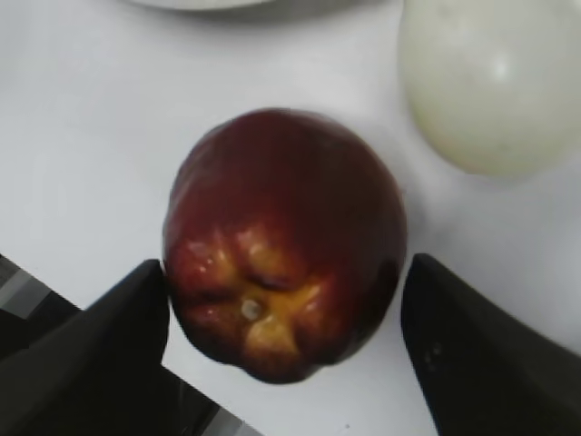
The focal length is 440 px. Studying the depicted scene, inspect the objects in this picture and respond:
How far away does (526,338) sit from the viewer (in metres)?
0.08

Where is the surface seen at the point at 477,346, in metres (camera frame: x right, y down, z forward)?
(0.034, 0.027, 0.083)

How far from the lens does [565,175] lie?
12.5 centimetres

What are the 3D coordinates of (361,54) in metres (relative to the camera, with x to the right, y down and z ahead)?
(0.020, -0.043, 0.130)

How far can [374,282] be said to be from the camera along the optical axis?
10.3 centimetres

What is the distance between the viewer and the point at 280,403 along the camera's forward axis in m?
0.17

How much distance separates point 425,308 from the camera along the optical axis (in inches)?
4.18

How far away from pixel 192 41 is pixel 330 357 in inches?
4.10

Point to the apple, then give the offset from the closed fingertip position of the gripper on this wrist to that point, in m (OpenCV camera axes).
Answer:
[281,209], offset (-0.001, -0.024, -0.025)

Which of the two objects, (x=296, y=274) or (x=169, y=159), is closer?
(x=296, y=274)

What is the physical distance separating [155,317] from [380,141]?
0.265 ft

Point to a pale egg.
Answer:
[490,82]

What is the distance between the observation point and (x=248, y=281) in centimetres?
9.5

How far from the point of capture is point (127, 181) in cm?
16.4

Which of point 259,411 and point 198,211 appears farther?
point 259,411

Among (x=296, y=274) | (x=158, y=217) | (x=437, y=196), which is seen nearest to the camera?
(x=296, y=274)

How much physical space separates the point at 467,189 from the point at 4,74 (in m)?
0.17

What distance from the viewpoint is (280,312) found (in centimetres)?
9.6

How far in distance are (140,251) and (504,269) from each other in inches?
5.02
